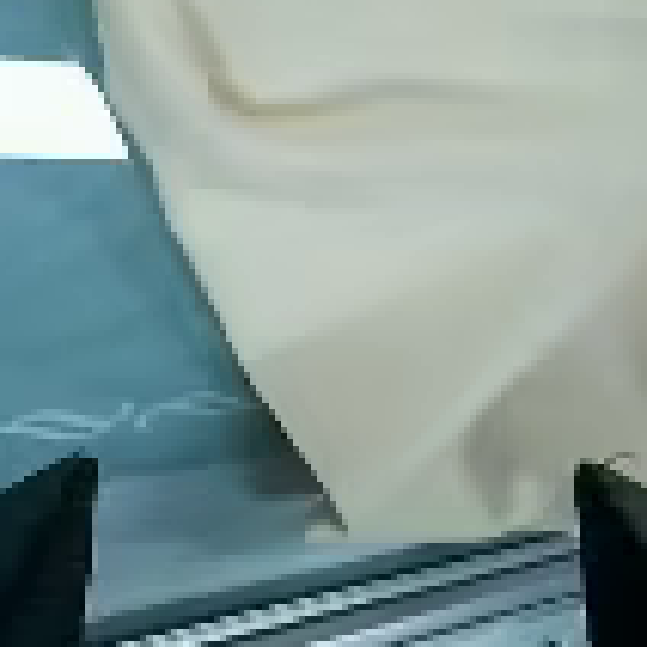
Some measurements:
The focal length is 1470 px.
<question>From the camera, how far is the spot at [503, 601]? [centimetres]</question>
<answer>43.5</answer>
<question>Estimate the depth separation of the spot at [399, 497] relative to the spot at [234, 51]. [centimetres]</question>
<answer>11.8</answer>
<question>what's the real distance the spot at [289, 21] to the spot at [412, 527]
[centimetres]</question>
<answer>16.0</answer>
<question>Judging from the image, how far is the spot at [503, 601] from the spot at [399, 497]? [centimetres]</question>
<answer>9.5</answer>
